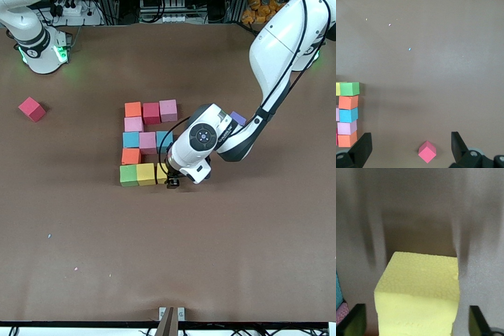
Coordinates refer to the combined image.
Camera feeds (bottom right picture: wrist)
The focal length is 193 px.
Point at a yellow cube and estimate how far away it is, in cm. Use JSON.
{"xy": [417, 310], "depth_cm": 12.9}
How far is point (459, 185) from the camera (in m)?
0.15
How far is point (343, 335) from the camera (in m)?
0.12
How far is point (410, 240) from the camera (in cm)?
17.5
